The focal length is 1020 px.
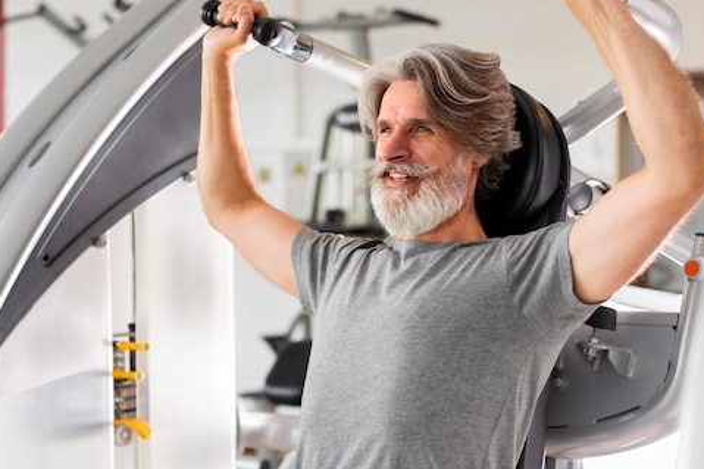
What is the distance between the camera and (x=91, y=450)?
1988 millimetres

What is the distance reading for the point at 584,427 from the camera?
1.84m

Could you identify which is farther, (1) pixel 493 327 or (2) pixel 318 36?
(2) pixel 318 36

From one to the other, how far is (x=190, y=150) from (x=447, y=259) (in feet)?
2.45

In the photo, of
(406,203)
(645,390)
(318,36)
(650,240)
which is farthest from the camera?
(318,36)

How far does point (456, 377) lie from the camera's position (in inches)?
57.9

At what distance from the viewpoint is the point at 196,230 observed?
221cm

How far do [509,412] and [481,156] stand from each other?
1.48 ft

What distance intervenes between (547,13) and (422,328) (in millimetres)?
4181

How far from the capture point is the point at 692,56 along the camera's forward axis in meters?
5.12

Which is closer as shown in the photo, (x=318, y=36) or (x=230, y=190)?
(x=230, y=190)

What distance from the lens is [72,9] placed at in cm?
607

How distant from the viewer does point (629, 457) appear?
2.69m

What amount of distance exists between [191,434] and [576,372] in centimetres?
84

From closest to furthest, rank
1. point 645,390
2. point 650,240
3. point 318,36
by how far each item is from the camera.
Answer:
point 650,240, point 645,390, point 318,36

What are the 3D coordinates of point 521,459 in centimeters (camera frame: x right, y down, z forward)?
(26, 35, 159)

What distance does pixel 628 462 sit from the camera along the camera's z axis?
2.71 metres

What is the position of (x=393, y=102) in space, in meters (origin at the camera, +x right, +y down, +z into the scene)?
(0.07, -0.23, 1.74)

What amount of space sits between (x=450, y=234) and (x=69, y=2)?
495cm

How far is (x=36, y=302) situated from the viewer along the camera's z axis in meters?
1.85

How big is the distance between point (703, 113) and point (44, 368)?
1.24m

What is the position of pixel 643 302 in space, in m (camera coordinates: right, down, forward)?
(0.73, 0.17, 2.53)

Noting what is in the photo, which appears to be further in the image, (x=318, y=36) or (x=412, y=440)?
(x=318, y=36)
